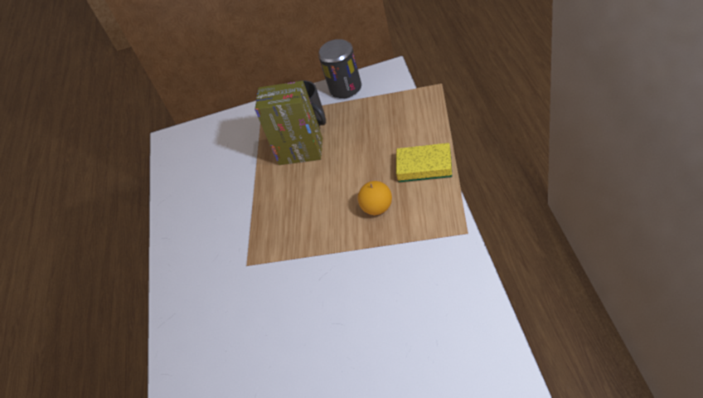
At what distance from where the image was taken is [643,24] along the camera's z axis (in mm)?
1088

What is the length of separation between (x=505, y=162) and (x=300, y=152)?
1.05 metres

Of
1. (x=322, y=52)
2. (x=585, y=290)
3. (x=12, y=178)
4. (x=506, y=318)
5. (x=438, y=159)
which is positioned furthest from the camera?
(x=12, y=178)

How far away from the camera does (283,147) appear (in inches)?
50.78

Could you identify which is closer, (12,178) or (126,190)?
(126,190)

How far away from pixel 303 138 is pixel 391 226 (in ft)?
0.84

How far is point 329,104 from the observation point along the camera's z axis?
4.661 ft

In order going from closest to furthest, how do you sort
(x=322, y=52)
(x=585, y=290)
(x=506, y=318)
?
(x=506, y=318), (x=322, y=52), (x=585, y=290)

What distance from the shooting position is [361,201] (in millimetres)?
1167

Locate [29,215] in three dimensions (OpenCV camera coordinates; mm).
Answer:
(-1231, 65, 2485)

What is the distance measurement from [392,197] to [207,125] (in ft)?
1.64

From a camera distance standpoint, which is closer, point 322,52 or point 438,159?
point 438,159

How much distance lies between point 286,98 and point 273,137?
0.09 m

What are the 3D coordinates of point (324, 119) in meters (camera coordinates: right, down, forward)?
(-0.055, -0.162, 1.327)

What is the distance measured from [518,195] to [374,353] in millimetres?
1173

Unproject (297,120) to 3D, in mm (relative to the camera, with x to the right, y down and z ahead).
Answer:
(-103, -149, 1234)

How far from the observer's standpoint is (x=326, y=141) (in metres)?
1.35

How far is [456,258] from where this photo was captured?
1.10 meters

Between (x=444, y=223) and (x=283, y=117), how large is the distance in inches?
14.23

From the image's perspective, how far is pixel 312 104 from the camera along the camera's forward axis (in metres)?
1.32

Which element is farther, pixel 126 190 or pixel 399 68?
pixel 126 190

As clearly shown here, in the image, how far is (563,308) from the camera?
177.8cm

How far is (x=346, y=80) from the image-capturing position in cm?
138.2
